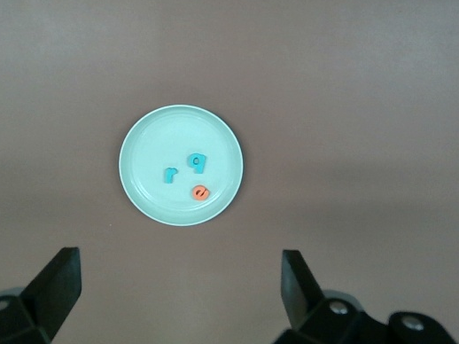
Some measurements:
gripper has to go right for the blue plate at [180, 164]?
a) No
b) Yes
a

50 centimeters forward along the gripper axis — would that still leave it short of the blue plate?
a) No
b) Yes
a

